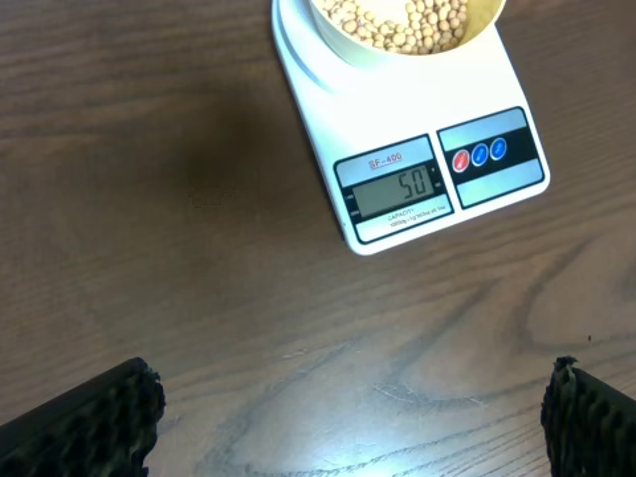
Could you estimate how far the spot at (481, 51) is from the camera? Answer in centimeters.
approximately 28.6 cm
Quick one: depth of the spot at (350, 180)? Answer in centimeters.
approximately 27.0 cm
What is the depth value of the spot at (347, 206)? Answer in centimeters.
approximately 26.9 cm
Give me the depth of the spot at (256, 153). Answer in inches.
approximately 11.4 in
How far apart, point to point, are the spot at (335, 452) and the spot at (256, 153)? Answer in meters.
approximately 0.197 m
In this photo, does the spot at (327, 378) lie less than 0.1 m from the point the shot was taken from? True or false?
false
